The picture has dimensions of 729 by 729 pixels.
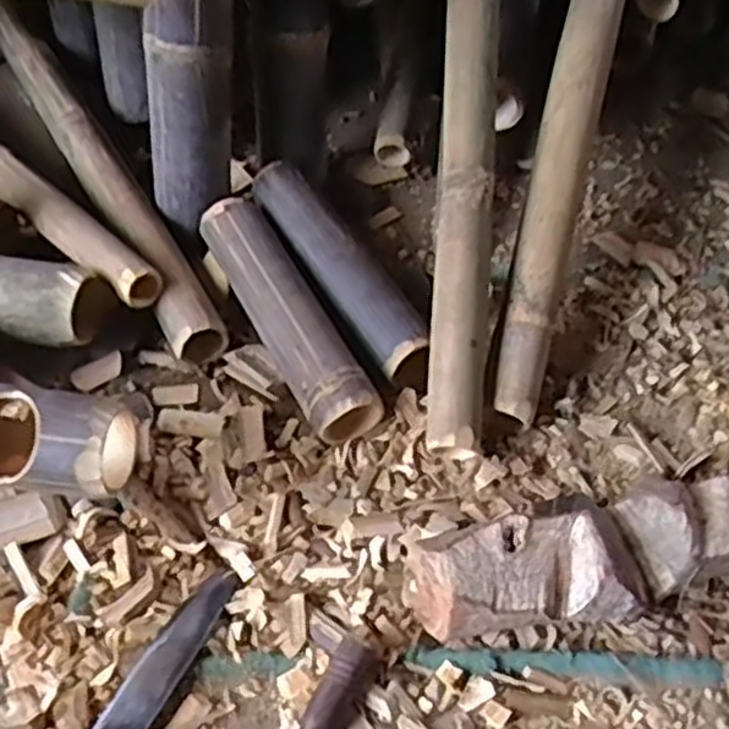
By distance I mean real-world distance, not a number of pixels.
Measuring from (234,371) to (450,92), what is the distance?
1.038ft

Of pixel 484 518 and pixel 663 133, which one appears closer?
pixel 484 518

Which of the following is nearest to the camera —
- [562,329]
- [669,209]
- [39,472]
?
[39,472]

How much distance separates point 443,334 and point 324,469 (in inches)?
5.74

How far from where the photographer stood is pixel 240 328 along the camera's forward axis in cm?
76.1

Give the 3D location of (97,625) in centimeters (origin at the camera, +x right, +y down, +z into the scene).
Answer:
(-18.7, 18.4, 61.0)

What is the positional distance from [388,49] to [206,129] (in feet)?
0.990

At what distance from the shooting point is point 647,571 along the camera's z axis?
605mm

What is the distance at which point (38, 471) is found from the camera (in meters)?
0.548

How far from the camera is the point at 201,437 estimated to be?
70.6 cm

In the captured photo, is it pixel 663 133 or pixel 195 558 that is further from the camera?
pixel 663 133

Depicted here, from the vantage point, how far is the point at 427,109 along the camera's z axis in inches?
35.74

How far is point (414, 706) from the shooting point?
575mm

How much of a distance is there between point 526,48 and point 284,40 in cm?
28.2

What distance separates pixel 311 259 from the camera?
0.773 m

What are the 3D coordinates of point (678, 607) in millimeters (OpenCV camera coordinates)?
(240, 186, 623)

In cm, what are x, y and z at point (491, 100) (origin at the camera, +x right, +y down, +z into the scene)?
(11.3, -23.4, 73.8)

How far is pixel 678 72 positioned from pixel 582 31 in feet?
0.907

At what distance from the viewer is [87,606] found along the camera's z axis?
615 millimetres

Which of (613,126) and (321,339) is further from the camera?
(613,126)

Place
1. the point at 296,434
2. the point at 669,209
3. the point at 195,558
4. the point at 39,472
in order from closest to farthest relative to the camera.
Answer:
the point at 39,472, the point at 195,558, the point at 296,434, the point at 669,209

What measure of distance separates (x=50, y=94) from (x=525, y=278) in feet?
1.758

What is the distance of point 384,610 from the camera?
2.035 ft
